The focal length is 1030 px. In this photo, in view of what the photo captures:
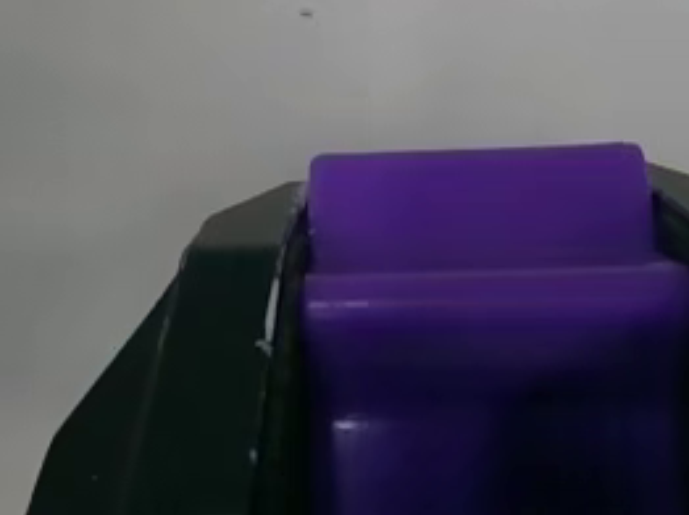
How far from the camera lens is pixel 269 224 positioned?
0.08 m

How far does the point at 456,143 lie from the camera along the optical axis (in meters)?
0.11

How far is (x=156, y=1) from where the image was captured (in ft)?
0.40

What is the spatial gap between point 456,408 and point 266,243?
0.059 ft

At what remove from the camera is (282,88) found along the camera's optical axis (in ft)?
0.38

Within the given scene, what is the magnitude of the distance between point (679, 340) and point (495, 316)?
13mm

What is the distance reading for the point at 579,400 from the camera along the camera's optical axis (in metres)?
0.07

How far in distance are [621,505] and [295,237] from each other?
0.03 m

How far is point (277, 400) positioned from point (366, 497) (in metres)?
0.02

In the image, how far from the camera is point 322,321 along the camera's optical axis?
74 millimetres

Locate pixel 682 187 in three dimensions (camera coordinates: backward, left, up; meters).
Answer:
(-0.087, -0.029, 0.006)

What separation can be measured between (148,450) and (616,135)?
67 millimetres

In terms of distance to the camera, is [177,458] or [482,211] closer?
[177,458]

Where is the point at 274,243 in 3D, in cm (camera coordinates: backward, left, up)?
(-7.6, 0.5, 0.1)

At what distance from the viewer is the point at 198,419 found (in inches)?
2.48

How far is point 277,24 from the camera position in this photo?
0.394 ft

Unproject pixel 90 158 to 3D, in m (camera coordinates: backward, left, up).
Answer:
(-0.116, 0.029, 0.011)

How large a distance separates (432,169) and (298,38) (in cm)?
4.0

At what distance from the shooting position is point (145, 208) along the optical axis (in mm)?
112
